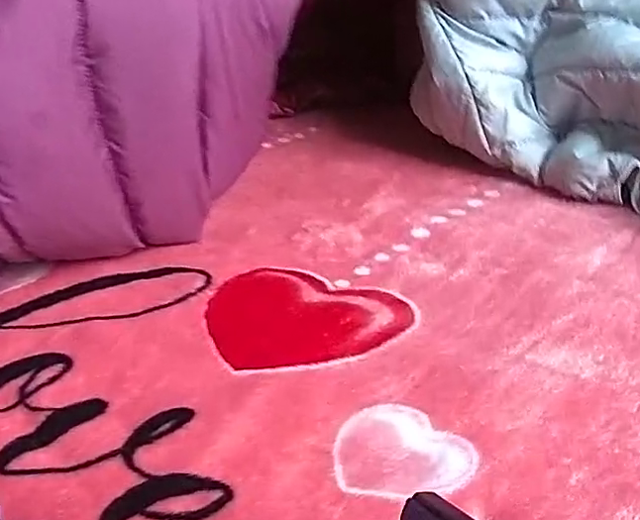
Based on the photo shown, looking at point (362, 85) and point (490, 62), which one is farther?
point (362, 85)

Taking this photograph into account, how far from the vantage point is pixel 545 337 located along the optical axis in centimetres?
22.5

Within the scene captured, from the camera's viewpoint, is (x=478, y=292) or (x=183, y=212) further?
(x=183, y=212)

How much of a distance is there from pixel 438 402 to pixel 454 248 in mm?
90

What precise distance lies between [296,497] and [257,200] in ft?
0.605

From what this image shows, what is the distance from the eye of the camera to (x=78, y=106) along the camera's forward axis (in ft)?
1.008

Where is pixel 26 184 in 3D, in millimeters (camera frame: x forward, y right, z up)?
(298, -125, 34)

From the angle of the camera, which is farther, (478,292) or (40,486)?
(478,292)

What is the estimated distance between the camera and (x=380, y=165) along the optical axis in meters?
0.359

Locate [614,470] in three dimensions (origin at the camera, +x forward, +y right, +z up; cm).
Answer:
(17.3, 7.7, -5.1)

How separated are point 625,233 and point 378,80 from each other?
25.2 cm

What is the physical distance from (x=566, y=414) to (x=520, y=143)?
17.0 cm

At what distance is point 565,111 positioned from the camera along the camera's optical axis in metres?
0.339

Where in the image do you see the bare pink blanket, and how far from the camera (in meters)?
[540, 391], 0.204 meters

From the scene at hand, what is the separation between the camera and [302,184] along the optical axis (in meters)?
0.351

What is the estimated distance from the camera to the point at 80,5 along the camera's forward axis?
0.305 m

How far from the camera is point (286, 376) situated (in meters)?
0.224

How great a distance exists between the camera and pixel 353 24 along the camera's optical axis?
0.476m
